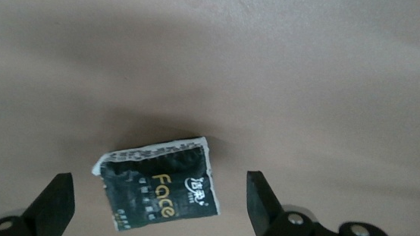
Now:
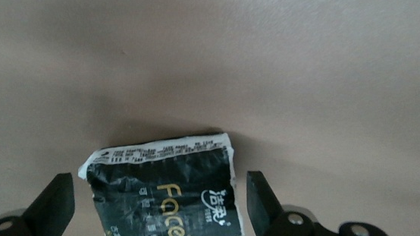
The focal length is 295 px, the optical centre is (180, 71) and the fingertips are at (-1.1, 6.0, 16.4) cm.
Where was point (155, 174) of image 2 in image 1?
[151, 167]
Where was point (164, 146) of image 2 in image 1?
[158, 148]
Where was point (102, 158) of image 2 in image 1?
[111, 157]
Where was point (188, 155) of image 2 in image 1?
[175, 153]
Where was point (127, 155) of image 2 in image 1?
[130, 155]
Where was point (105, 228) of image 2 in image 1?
[113, 212]
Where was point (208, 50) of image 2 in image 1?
[188, 73]
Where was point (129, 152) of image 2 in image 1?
[131, 153]
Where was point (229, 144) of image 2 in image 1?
[205, 144]
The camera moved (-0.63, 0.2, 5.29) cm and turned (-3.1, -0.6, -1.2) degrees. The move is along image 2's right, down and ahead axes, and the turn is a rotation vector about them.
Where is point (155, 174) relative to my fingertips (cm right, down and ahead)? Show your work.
In image 1: (151, 167)
Lens distortion: small
Corrected for the turn = (151, 167) rotated by (3.1, 0.6, 1.2) degrees = (153, 149)
Disparity in y = 149 - 174 = -25 px
Pixels from centre = 149 - 71 = 78 px
Depth = (focal length * move down - pixels from centre * move ahead) / disparity = (295 * 0.2 - 78 * 5.29) / (-25) = (59 - 412.62) / (-25) = -353.62 / (-25) = 14.1 cm
Right of the camera = (x - centre x) * depth / focal length = (155 - 180) * 14.1 / 295 = -1.2 cm
Down from the camera = (y - centre y) * depth / focal length = (174 - 71) * 14.1 / 295 = 4.9 cm
Offset = (right, down, depth) - fingertips = (-1.2, 4.9, 14.1) - (-1.1, 6.0, 16.4) = (-0.1, -1.1, -2.3) cm
Between the fingers? maybe
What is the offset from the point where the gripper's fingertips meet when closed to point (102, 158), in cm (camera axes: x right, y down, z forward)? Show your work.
In image 1: (111, 157)
Lens distortion: small
Corrected for the turn = (111, 157) rotated by (3.1, 0.6, 1.2) degrees = (114, 138)
Disparity in y = 138 - 158 = -20 px
Pixels from centre = 138 - 71 = 67 px
Depth = (focal length * move down - pixels from centre * move ahead) / disparity = (295 * 0.2 - 67 * 5.29) / (-20) = (59 - 354.43) / (-20) = -295.43 / (-20) = 14.8 cm
Right of the camera = (x - centre x) * depth / focal length = (102 - 180) * 14.8 / 295 = -3.9 cm
Down from the camera = (y - centre y) * depth / focal length = (158 - 71) * 14.8 / 295 = 4.4 cm
Offset = (right, down, depth) - fingertips = (-3.9, 4.4, 14.8) - (-1.1, 6.0, 16.4) = (-2.8, -1.6, -1.6) cm
Between the fingers? maybe
